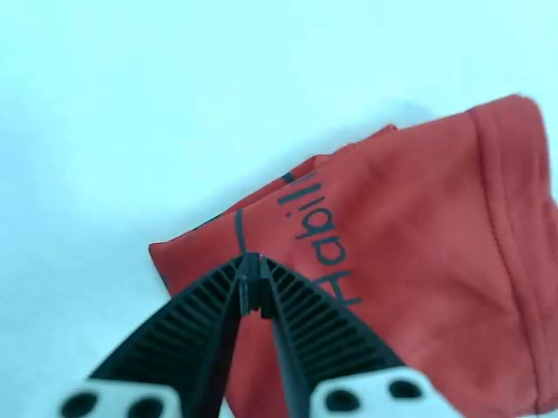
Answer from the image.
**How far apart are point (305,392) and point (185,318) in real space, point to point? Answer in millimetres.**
My estimate is 36 mm.

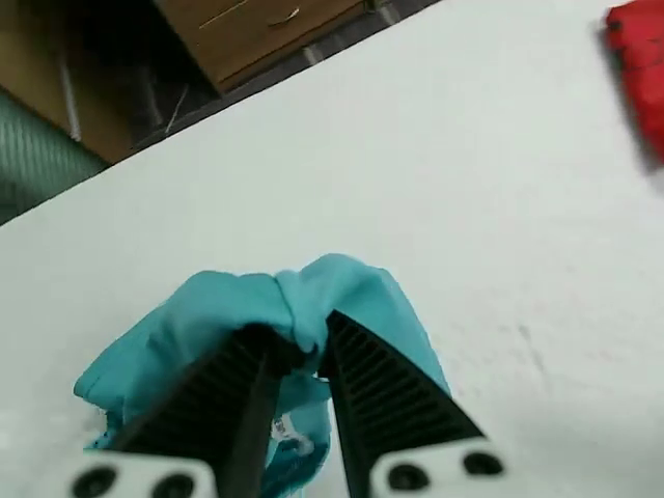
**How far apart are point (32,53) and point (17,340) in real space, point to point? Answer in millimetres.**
My estimate is 980 mm.

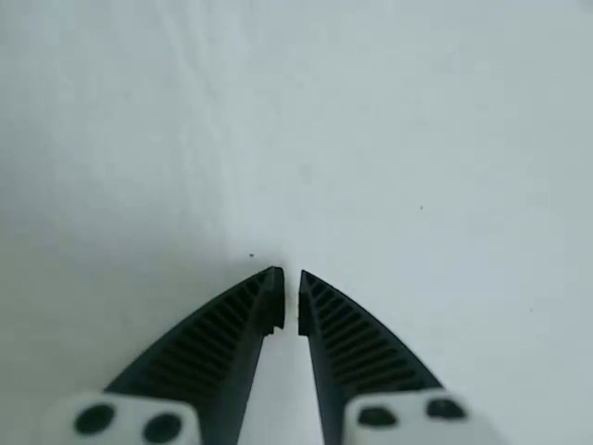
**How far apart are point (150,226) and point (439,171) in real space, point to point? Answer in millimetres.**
My estimate is 91 mm.

